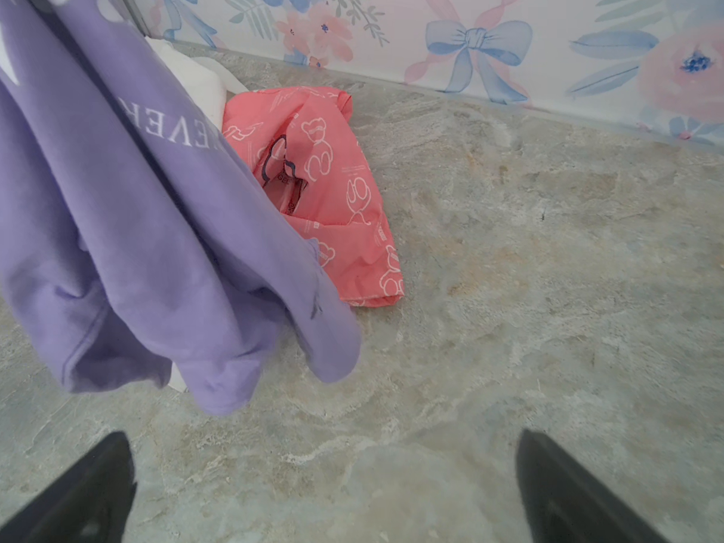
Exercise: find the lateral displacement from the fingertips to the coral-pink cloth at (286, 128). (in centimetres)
4.1 centimetres to the left or so.
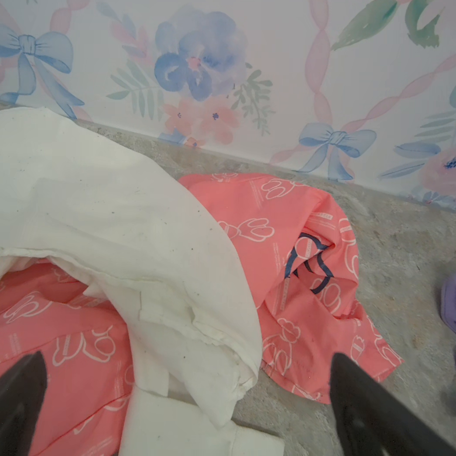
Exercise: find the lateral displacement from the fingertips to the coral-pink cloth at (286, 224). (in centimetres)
11.8 centimetres to the right or so.
